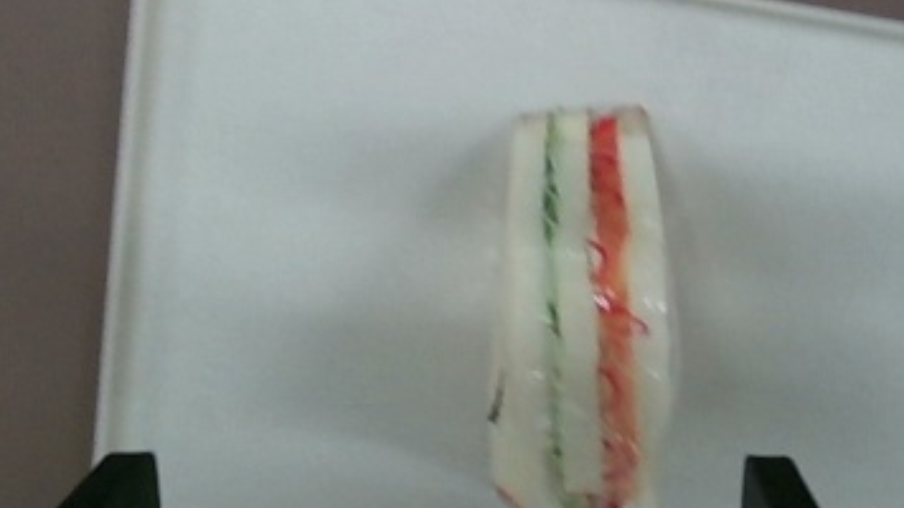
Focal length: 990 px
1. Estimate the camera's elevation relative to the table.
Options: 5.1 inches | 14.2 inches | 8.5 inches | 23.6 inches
14.2 inches
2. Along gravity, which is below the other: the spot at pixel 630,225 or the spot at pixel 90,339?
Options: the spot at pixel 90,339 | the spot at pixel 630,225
the spot at pixel 90,339
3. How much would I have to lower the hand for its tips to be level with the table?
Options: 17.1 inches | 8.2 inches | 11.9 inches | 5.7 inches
8.2 inches
